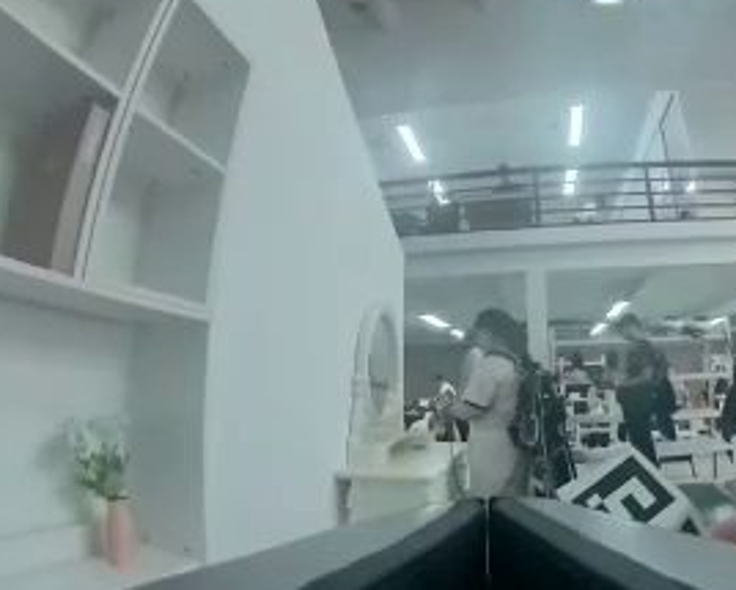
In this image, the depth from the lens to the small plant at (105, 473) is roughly 0.7 m.
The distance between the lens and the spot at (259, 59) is 1.5 m.
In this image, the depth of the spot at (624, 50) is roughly 4.0 m.
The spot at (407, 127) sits 5.5 m from the camera.
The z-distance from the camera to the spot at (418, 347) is 5.0 m.
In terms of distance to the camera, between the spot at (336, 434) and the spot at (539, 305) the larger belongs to the spot at (539, 305).
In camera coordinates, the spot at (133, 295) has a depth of 0.7 m.
